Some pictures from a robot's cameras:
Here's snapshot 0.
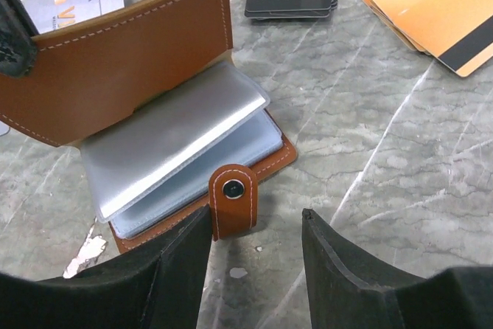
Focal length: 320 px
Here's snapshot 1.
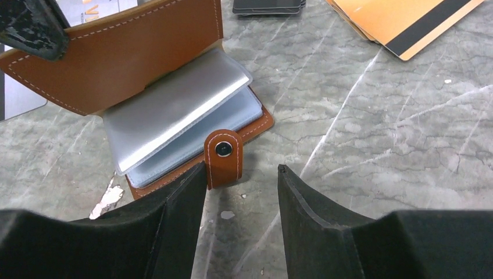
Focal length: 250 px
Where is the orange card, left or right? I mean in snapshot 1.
Right.
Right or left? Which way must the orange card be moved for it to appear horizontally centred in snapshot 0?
Left.
